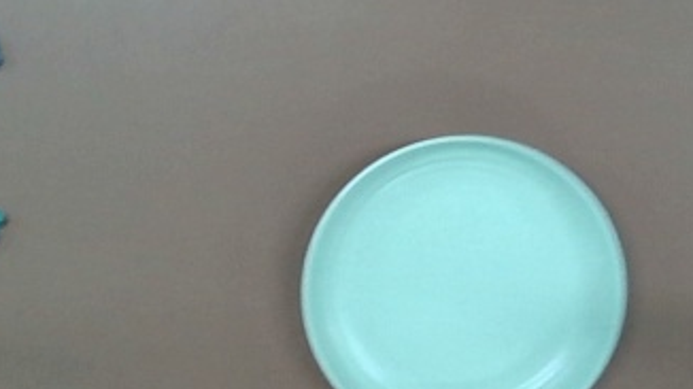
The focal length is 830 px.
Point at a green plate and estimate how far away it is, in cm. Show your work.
Position in the image: (466, 262)
Opposite edges: (302, 292), (626, 292)
Size in the image = 626 - 302 = 324 px
Physical size ~ 20.0 cm
Depth = focal length * physical size / size in the image = 830 * 20.0 / 324 = 51.2 cm
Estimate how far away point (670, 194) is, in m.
0.521
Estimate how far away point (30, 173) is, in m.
0.520
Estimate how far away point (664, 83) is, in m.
0.507
